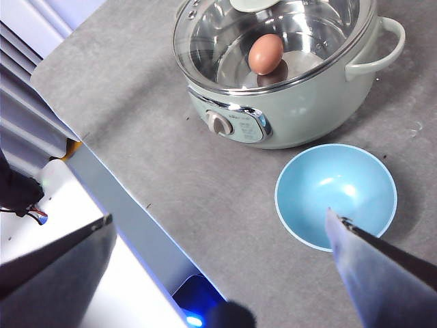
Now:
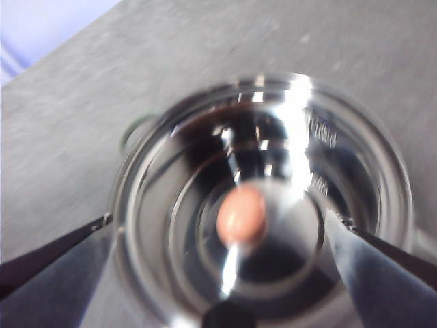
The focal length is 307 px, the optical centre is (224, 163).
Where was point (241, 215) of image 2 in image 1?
[264, 51]
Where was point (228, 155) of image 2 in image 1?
[254, 22]
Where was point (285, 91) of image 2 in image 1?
out of view
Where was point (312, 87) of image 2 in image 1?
out of view
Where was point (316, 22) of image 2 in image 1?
out of view
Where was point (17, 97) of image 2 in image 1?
[88, 33]
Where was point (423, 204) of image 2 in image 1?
[410, 45]
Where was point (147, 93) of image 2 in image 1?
hidden
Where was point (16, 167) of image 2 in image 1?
[96, 78]
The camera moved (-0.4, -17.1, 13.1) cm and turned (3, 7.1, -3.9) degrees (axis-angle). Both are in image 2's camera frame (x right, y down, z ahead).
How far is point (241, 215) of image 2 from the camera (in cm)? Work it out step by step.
Match in image 1: (264, 51)
Lens distortion: small
Corrected for the turn = (264, 51) rotated by (-3, -7.1, 3.9) degrees = (232, 71)
Parallax in y = 71 - 215 = -144 px
Pixels from centre = 71 - 163 = -92 px
Depth = (focal length * move down - pixels from centre * move ahead) / parallax = (307 * (-17.1) - (-92) * 13.1) / (-144) = (-5249.7 - (-1205.2)) / (-144) = -4044.5 / (-144) = 28.1 cm
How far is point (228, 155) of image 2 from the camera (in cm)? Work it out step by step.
Match in image 1: (254, 22)
Lens distortion: small
Corrected for the turn = (254, 22) rotated by (-3, -7.1, 3.9) degrees = (224, 43)
Parallax in y = 43 - 155 = -112 px
Pixels from centre = 43 - 163 = -120 px
Depth = (focal length * move down - pixels from centre * move ahead) / parallax = (307 * (-17.1) - (-120) * 13.1) / (-112) = (-5249.7 - (-1572)) / (-112) = -3677.7 / (-112) = 32.8 cm
